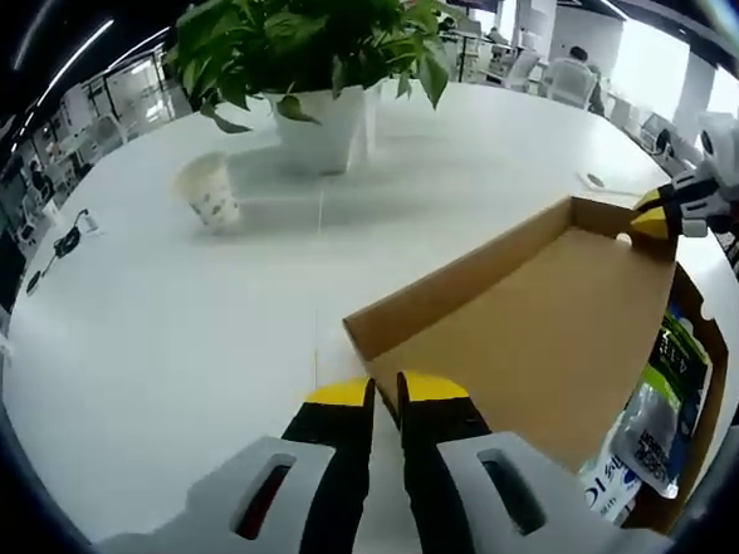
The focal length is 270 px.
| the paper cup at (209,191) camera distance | 24.3cm. |
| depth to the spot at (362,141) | 32.2cm. |
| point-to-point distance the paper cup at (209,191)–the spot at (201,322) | 13.9cm. |
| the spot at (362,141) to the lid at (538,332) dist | 30.3cm. |
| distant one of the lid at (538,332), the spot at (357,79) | The spot at (357,79). |
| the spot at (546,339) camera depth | 15.9cm. |
